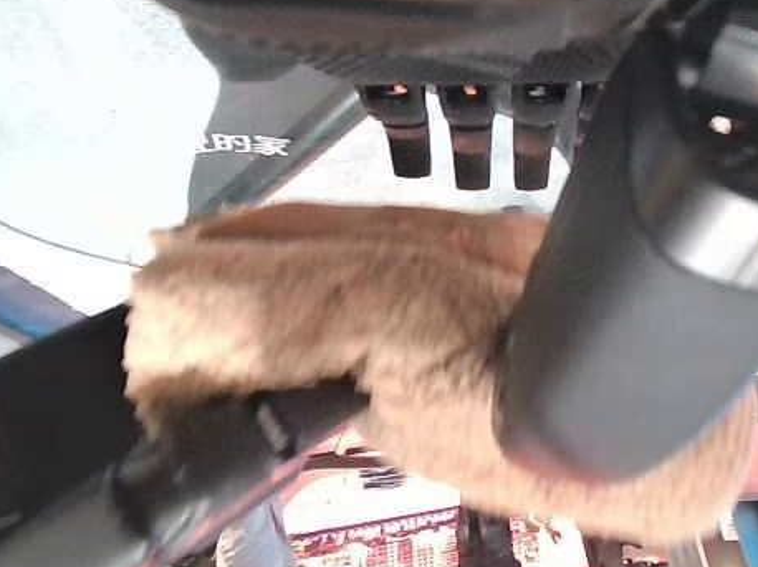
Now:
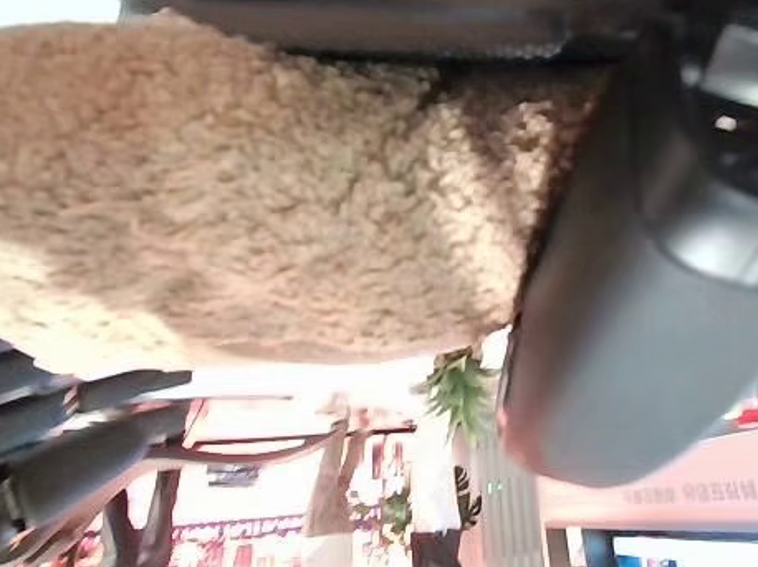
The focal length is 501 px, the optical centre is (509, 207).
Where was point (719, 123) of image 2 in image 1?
moved
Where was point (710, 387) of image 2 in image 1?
on the gripper
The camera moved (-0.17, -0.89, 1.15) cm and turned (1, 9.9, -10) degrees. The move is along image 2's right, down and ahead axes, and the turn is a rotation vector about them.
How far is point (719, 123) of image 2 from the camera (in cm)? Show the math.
In image 1: it moved, so can't triangulate
Estimated depth ≈ 5.9 cm
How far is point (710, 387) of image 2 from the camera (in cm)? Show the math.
In image 1: it moves with the camera, so can't triangulate
Estimated depth ≈ 7.8 cm
